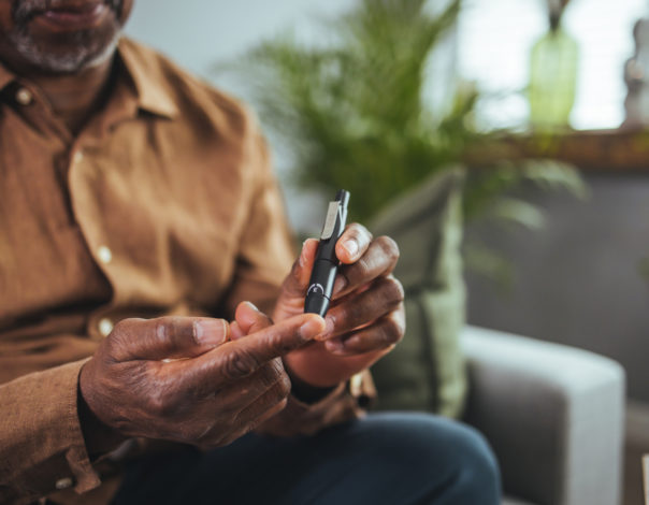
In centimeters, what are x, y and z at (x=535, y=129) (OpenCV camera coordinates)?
(63, -36, 187)

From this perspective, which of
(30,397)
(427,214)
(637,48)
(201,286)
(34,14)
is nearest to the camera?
(30,397)

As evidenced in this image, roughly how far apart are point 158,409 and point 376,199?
1.33 meters

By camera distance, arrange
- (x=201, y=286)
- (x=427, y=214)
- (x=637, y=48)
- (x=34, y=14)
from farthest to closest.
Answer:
(x=637, y=48) > (x=427, y=214) > (x=201, y=286) > (x=34, y=14)

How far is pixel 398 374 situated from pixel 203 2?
1116 mm

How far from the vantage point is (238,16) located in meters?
1.72

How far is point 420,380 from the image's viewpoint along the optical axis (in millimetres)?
1026

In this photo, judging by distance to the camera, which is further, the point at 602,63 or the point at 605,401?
the point at 602,63

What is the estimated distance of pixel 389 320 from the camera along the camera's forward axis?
2.04 feet

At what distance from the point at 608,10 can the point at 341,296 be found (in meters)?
1.69

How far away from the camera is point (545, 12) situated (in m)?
1.94

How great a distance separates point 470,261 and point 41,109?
154 cm

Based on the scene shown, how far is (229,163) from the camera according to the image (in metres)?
0.95

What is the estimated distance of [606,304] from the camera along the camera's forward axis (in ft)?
6.07

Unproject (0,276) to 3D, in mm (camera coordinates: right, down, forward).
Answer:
(-377, 28, 733)

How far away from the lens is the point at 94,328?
0.78 m

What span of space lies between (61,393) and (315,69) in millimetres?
1361

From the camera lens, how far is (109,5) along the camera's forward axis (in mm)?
750

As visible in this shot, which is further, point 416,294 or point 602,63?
point 602,63

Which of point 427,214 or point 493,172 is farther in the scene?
point 493,172

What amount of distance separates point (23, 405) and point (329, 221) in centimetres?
32

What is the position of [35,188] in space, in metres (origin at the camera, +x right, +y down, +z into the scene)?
(-0.35, -0.08, 0.77)

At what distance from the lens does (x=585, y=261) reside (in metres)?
1.89
